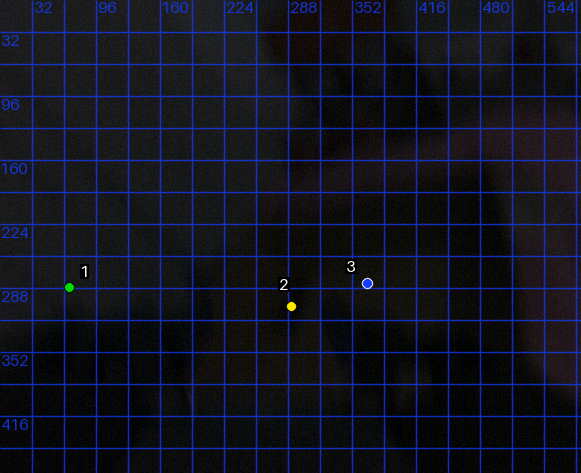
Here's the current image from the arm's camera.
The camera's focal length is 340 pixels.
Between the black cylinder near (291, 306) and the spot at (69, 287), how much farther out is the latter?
around 22.7 inches
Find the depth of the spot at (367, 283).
around 17.6 inches
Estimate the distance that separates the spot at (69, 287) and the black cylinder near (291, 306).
around 39.4 inches
